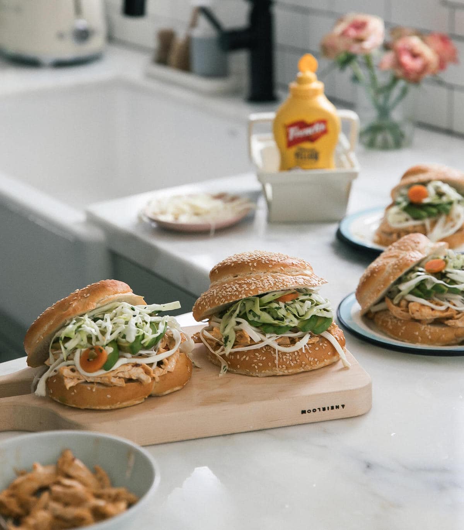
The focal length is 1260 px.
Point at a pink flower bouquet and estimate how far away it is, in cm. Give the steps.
Position in the image: (390, 60)
Opposite edges: (368, 15), (404, 144)
Apparent size = √((404 − 368)² + (144 − 15)²) = 134 px
True size ≈ 19.4 cm
Depth = focal length × true size / apparent size = 1260 × 19.4 / 134 = 182.4 cm
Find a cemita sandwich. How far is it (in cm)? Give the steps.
Position in the image: (107, 348)
Opposite edges: (24, 346), (190, 349)
Apparent size = √((190 − 24)² + (349 − 346)²) = 166 px
True size ≈ 14.5 cm
Depth = focal length × true size / apparent size = 1260 × 14.5 / 166 = 110.1 cm
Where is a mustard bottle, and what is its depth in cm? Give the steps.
Position in the image: (306, 122)
Opposite edges: (306, 168), (307, 53)
Apparent size = √((307 − 306)² + (168 − 53)²) = 115 px
True size ≈ 13.8 cm
Depth = focal length × true size / apparent size = 1260 × 13.8 / 115 = 151.2 cm
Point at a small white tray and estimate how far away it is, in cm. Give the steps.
Position in the image: (304, 183)
Opposite edges: (251, 160), (350, 187)
Apparent size = √((350 − 251)² + (187 − 160)²) = 103 px
True size ≈ 12.5 cm
Depth = focal length × true size / apparent size = 1260 × 12.5 / 103 = 152.9 cm
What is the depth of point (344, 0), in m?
2.030
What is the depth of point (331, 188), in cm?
153.4
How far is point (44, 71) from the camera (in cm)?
240.5
